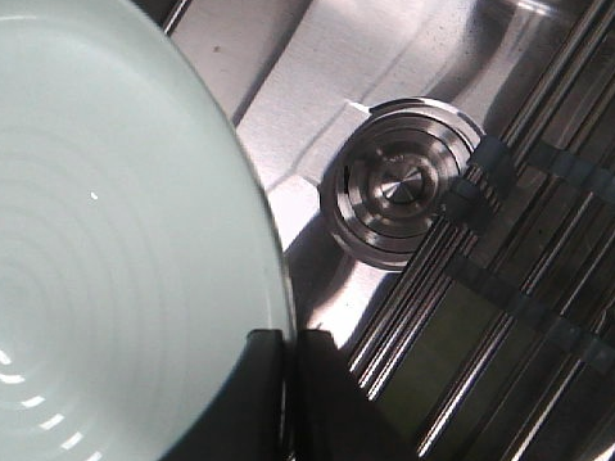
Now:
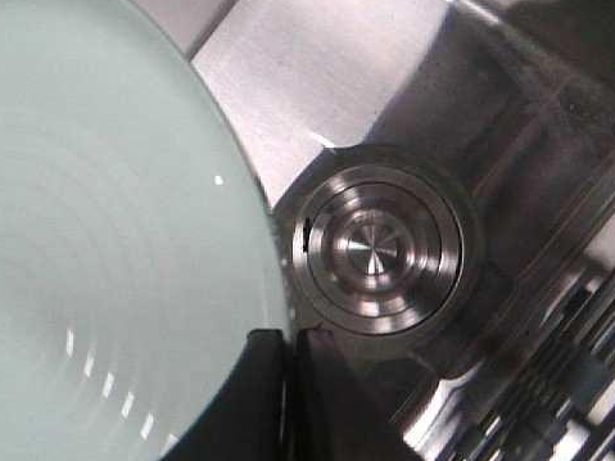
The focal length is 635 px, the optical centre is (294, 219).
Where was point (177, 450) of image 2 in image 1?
on the gripper
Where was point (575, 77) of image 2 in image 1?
[554, 15]
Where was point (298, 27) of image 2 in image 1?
[328, 20]
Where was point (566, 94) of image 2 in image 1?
[549, 30]
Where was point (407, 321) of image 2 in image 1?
hidden
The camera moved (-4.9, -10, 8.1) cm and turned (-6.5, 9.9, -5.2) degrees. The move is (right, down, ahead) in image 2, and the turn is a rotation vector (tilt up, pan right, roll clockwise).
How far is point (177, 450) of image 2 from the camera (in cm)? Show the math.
In image 1: it moves with the camera, so can't triangulate
Estimated depth ≈ 7.7 cm
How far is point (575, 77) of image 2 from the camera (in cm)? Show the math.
In image 1: (554, 15)
Lens distortion: small
Without the rotation = (554, 15) rotated by (6.5, -9.9, 5.2) degrees = (461, -34)
Shift in x = 461 - 575 = -114 px
Pixels from centre = 461 - 294 = 167 px
Depth = (focal length × move right - pixels from centre × move ahead) / shift = (635 × (-4.9) - 167 × 8.1) / (-114) = (-3111.5 - 1352.7) / (-114) = -4464.2 / (-114) = 39.2 cm
